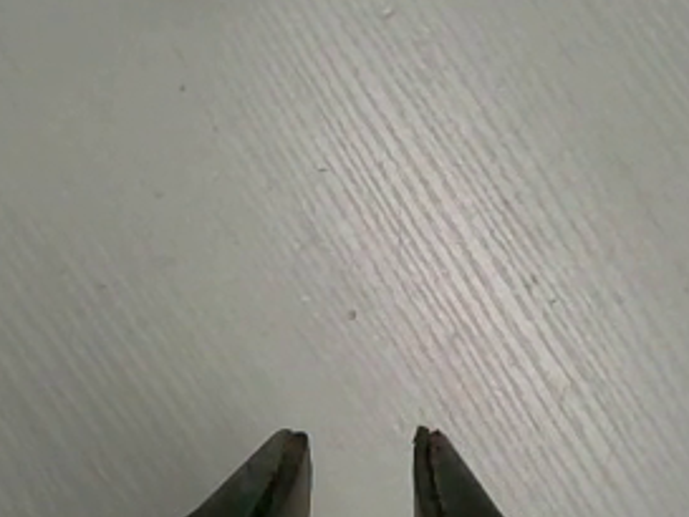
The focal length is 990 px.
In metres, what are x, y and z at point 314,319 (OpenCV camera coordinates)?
(-0.008, 0.018, 0.285)

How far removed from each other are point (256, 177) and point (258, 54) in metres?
0.037

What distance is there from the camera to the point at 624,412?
28.3cm

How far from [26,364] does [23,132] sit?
6.6 centimetres

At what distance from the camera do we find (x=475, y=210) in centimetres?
29.1

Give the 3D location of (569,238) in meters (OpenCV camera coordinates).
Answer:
(0.066, -0.006, 0.290)

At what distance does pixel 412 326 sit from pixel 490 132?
62 millimetres

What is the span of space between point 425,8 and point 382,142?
1.67 inches

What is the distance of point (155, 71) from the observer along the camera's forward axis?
29.5 centimetres

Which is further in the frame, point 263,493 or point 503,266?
point 503,266

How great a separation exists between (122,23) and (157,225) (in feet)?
0.197

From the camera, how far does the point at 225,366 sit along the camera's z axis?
11.12 inches

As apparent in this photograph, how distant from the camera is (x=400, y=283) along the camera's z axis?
0.942ft

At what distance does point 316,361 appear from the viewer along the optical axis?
0.283 meters

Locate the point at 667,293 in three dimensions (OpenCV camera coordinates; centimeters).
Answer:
(9.6, 1.1, 28.8)

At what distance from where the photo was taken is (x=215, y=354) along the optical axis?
28.3 cm

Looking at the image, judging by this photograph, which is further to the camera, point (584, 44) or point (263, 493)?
point (584, 44)

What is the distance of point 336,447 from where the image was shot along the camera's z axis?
28.0 centimetres

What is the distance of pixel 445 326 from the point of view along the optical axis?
11.24 inches

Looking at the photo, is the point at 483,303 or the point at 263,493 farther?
the point at 483,303
